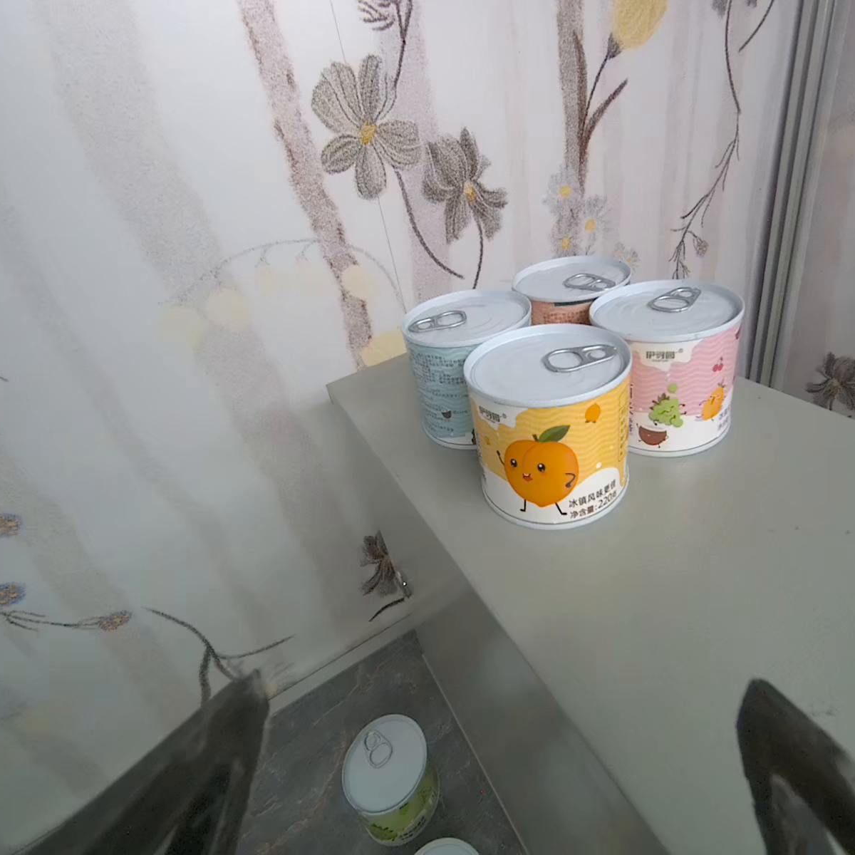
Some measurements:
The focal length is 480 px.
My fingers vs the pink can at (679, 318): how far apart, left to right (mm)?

92 millimeters to the right

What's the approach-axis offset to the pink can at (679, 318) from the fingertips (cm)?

16.8 centimeters

